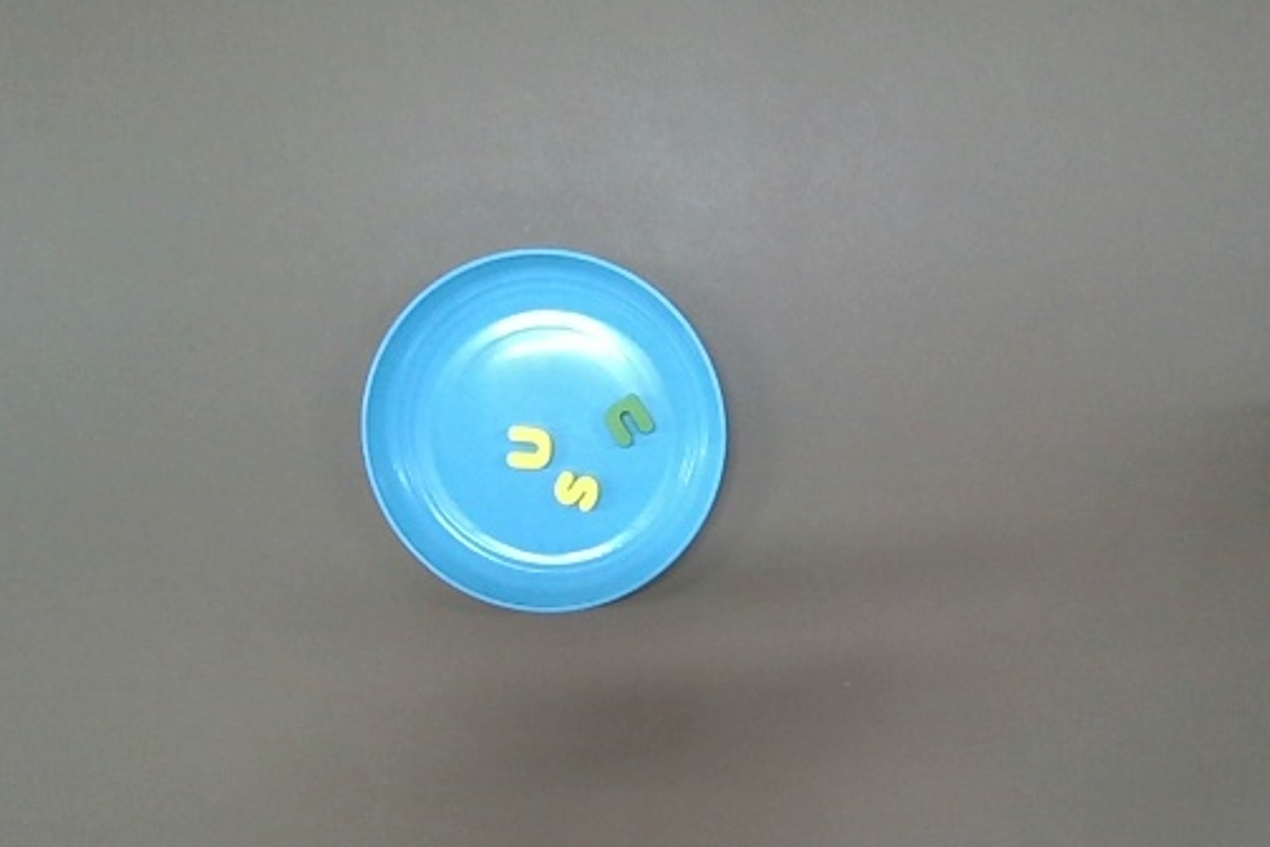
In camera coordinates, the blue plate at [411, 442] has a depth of 54.3 cm.
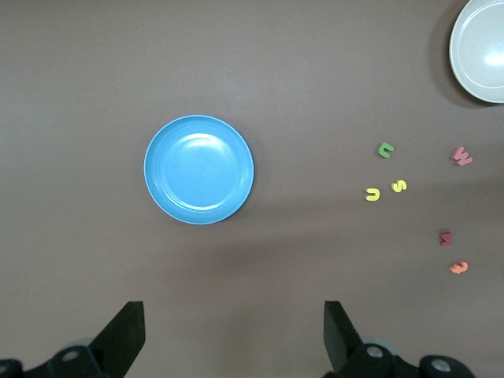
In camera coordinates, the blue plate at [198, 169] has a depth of 56.6 cm.
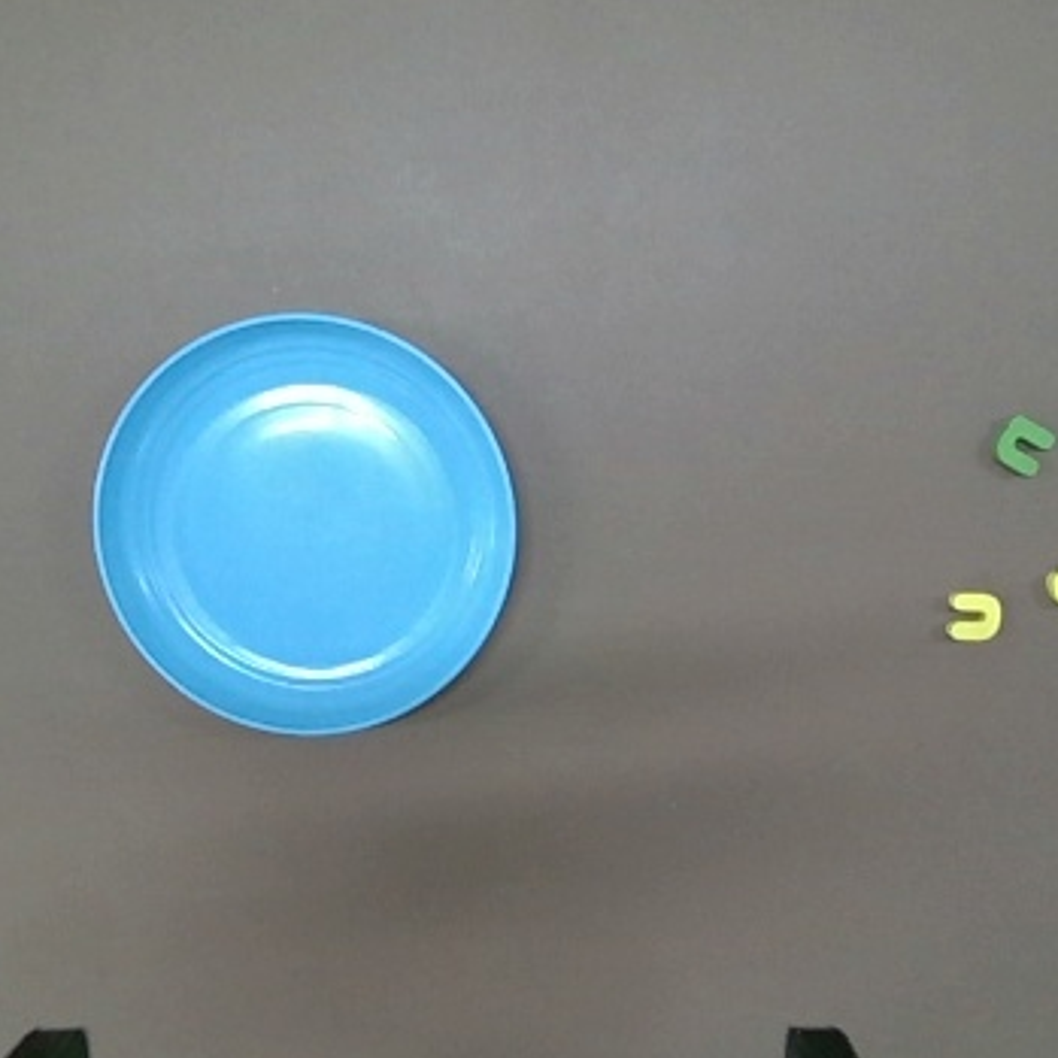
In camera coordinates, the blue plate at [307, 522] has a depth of 56.6 cm.
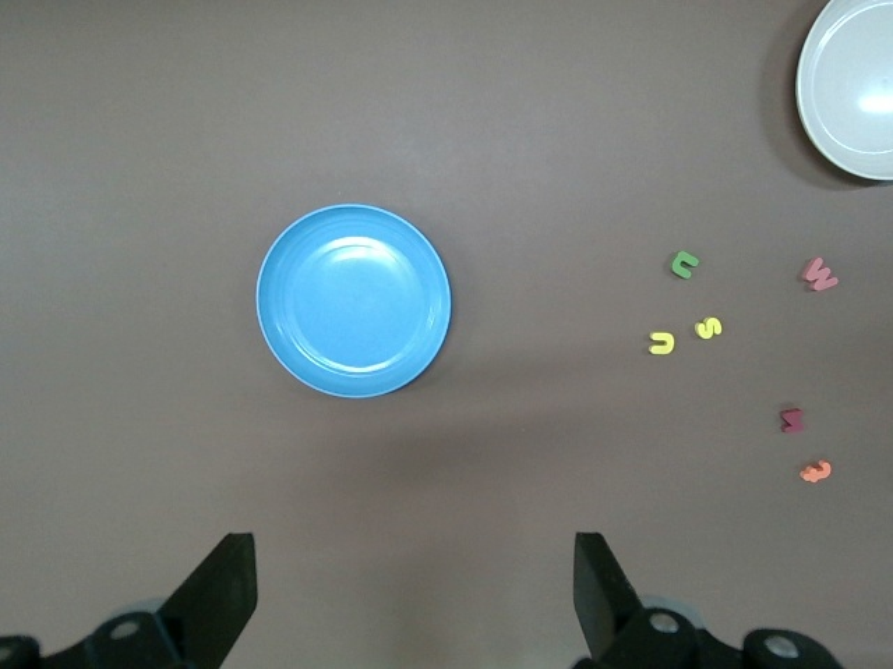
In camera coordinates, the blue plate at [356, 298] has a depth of 56.6 cm.
